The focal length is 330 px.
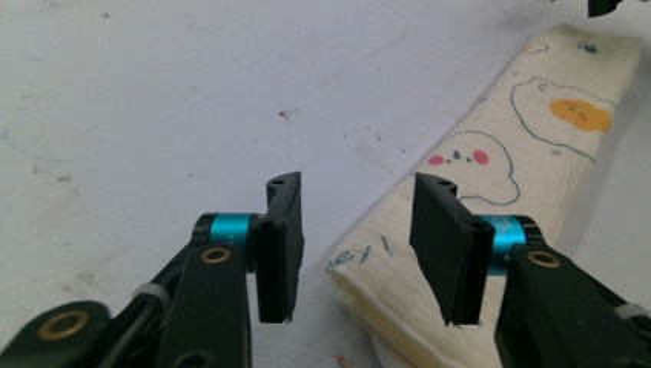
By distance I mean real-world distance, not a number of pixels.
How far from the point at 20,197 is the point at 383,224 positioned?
0.16 m

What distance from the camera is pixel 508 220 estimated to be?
8.1 cm

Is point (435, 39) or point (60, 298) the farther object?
point (435, 39)

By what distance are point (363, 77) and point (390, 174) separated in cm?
8.4

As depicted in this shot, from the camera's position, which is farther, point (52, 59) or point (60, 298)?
point (52, 59)

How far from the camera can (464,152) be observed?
0.18m

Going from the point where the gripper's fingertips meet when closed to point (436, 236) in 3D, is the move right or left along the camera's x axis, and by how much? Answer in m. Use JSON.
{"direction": "right", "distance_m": 0.019}

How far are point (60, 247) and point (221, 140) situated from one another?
8.6 cm

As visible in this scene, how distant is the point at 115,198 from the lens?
0.15m

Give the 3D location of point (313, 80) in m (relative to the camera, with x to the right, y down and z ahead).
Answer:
(-0.008, -0.069, 0.223)

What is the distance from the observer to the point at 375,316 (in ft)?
0.42

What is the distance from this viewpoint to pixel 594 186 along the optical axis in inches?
8.02

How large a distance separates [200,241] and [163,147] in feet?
0.38

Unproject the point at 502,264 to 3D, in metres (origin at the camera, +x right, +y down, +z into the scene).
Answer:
(0.040, 0.018, 0.075)

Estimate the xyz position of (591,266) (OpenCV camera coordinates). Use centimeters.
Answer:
(13.7, 4.2, 17.0)

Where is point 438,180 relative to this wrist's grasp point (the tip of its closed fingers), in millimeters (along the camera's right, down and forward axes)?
(23, -9, -16)

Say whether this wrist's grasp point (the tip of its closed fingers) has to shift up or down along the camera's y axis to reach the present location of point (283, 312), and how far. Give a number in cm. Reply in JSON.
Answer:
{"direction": "down", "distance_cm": 2.2}

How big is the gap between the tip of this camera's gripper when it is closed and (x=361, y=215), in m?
0.06

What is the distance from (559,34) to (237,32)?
0.835 ft

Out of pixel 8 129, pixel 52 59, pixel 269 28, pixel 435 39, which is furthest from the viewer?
pixel 435 39

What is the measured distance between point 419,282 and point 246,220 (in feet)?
0.25

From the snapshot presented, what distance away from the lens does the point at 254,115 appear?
7.74 inches

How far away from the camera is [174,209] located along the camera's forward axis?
0.508 feet

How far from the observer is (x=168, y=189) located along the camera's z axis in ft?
0.53

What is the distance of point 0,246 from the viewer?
13.5 cm

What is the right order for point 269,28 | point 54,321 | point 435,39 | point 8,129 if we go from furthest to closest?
point 435,39, point 269,28, point 8,129, point 54,321

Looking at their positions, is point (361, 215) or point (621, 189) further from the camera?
point (621, 189)
